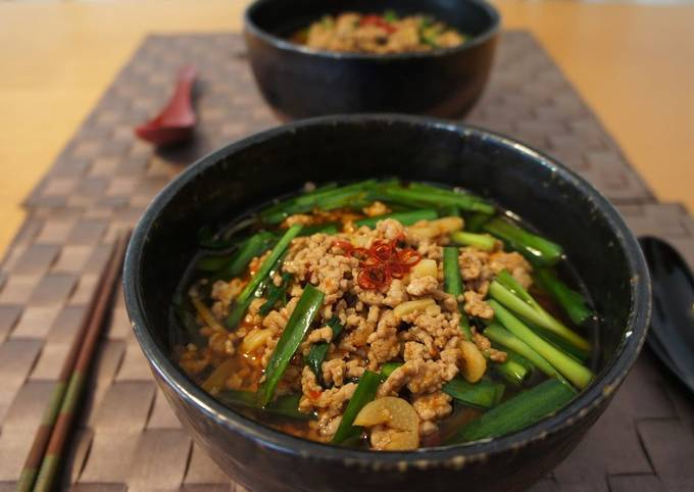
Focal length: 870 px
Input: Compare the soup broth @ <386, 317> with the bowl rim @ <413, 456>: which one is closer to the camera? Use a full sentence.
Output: Between the soup broth @ <386, 317> and the bowl rim @ <413, 456>, the lens is nearest to the bowl rim.
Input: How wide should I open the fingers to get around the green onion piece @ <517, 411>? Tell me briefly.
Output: The green onion piece @ <517, 411> is roughly 1.1 centimeters across.
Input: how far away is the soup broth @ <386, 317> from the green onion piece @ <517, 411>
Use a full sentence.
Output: Between the green onion piece @ <517, 411> and the soup broth @ <386, 317>, the distance is 5.7 centimeters.
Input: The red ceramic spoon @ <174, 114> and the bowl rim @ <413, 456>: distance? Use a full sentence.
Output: The bowl rim @ <413, 456> lies at a distance from the red ceramic spoon @ <174, 114> of about 36.8 centimeters.
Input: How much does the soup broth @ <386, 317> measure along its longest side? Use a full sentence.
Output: Measured end to end, the soup broth @ <386, 317> is approximately 16.1 centimeters.
